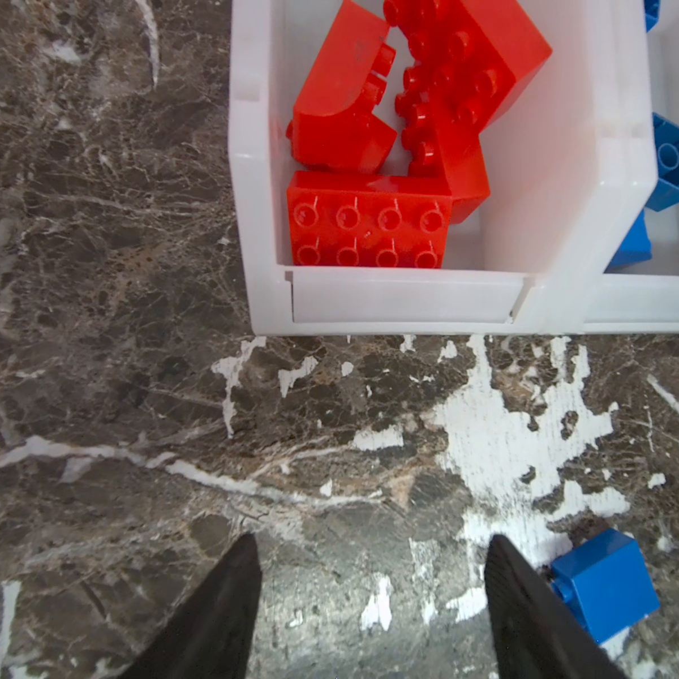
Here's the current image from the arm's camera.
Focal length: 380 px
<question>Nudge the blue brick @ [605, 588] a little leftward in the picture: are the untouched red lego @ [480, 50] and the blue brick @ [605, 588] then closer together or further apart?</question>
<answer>closer together</answer>
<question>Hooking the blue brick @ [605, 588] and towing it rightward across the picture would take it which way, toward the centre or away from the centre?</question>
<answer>away from the centre</answer>
